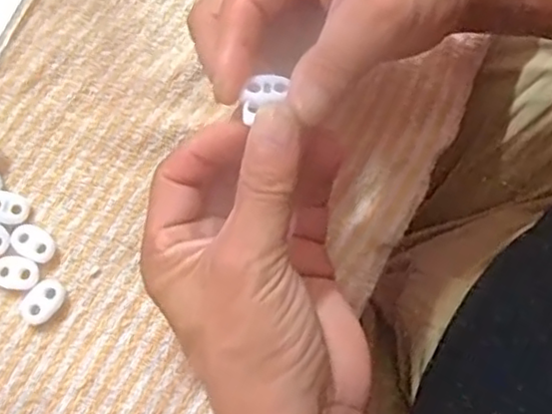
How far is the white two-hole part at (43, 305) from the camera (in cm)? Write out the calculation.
Edge pixels: (61, 284), (24, 321)
Physical span ≈ 2.4 cm
Span in pixels = sqrt((61 - 24)^2 + (321 - 284)^2) = 52 px
Focal length ≈ 650 px
Depth = focal length * physical span / span in pixels = 650 * 2.4 / 52 = 30.0 cm
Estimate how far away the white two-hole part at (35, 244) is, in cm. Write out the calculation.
Edge pixels: (11, 233), (55, 253)
Physical span ≈ 2.3 cm
Span in pixels = sqrt((55 - 11)^2 + (253 - 233)^2) = 48 px
Depth = focal length * physical span / span in pixels = 650 * 2.3 / 48 = 31.1 cm
